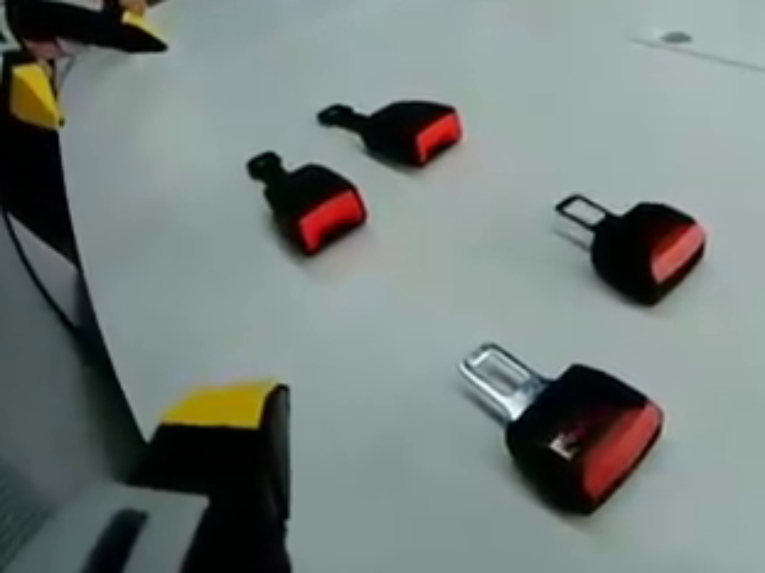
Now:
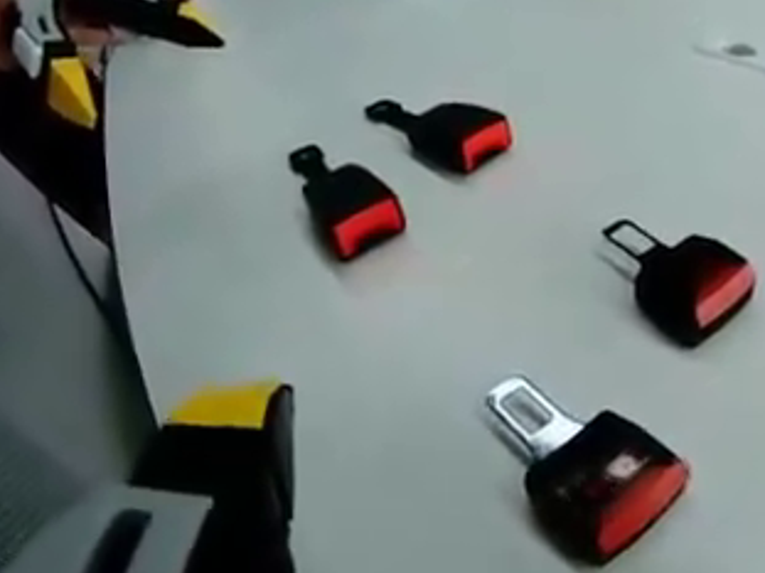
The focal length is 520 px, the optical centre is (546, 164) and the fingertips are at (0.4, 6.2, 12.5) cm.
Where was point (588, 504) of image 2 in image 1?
[569, 453]
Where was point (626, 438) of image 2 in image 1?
[599, 388]
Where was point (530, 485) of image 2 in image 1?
[510, 443]
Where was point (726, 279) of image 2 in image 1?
[677, 238]
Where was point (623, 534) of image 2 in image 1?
[607, 480]
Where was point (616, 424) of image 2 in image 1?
[587, 375]
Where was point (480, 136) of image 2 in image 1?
[432, 130]
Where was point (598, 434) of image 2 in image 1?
[572, 386]
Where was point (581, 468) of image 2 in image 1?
[559, 421]
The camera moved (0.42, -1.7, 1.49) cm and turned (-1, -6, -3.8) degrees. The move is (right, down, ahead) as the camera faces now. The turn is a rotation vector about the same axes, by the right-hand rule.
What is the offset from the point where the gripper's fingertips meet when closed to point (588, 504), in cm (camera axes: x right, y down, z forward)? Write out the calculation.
Same point in image 1: (569, 453)
Lens distortion: too large to triangulate
Estimated depth ≈ 15.2 cm
Right of the camera ≈ 1.4 cm
Down from the camera ≈ 11.8 cm
Offset = (right, down, depth) - fingertips = (1.4, 11.8, 15.2) - (0.4, 6.2, 12.5) = (1.0, 5.6, 2.7) cm
Between the fingers? no
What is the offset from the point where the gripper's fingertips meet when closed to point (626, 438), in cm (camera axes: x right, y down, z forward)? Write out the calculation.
Same point in image 1: (599, 388)
Lens distortion: too large to triangulate
Estimated depth ≈ 17.1 cm
Right of the camera ≈ 2.9 cm
Down from the camera ≈ 10.1 cm
Offset = (right, down, depth) - fingertips = (2.9, 10.1, 17.1) - (0.4, 6.2, 12.5) = (2.5, 3.9, 4.6) cm
Between the fingers? no
